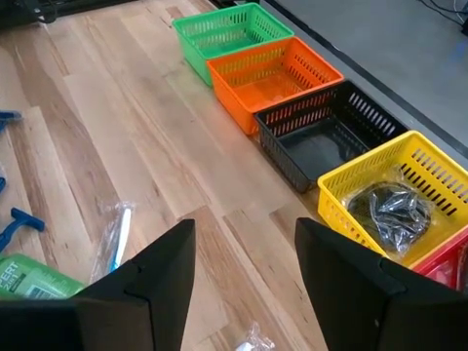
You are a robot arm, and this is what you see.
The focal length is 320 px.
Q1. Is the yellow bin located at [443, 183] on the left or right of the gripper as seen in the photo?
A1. right

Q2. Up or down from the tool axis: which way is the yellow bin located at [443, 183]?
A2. down

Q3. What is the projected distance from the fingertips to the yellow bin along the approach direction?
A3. approx. 228 millimeters

